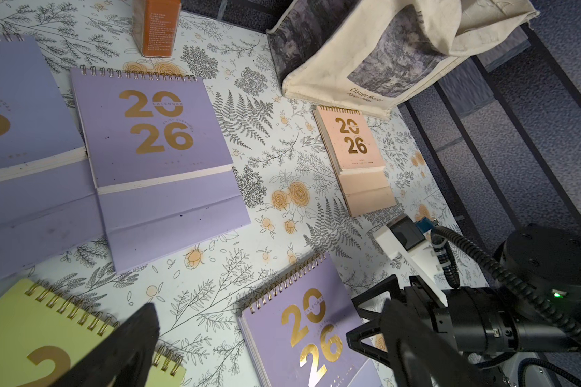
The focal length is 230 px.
**Question:** Operator question: how far should I jog the arm left/right and up/down to center on the yellow-green calendar seen at (9, 331)?
**Answer:** 19.0 cm to the left, 8.0 cm down.

**Question:** How far ahead along the tool axis is the yellow-green calendar seen at (9, 331) from the TCP?
**Answer:** ~4.1 cm.

